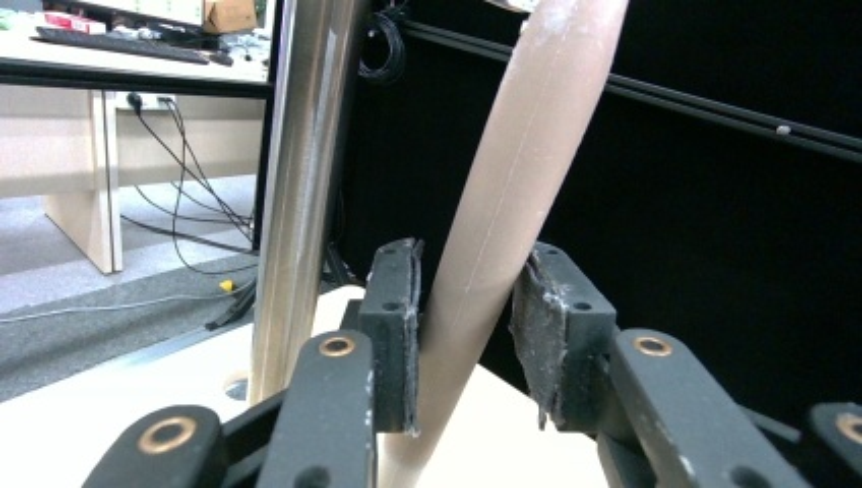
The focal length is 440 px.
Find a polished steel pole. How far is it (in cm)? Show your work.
Position in the image: (308, 184)
Edge pixels: (266, 199), (328, 205)
Apparent size = √((328 - 266)² + (205 - 199)²) = 62 px
Physical size ≈ 1.6 cm
Depth = focal length · physical size / apparent size = 440 · 1.6 / 62 = 11.4 cm
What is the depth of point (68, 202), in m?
1.508
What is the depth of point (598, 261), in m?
1.045
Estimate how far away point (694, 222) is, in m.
0.921
